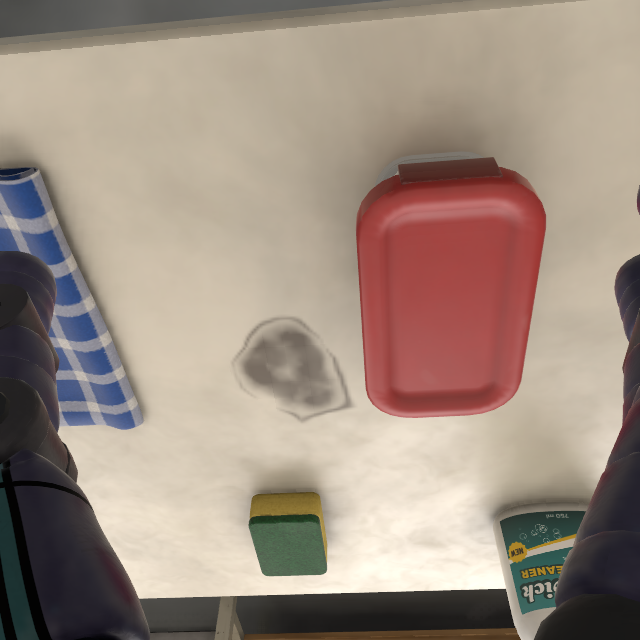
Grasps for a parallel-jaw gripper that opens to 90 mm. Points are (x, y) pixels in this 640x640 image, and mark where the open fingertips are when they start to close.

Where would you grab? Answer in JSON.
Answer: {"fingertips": [[247, 528], [335, 525]]}

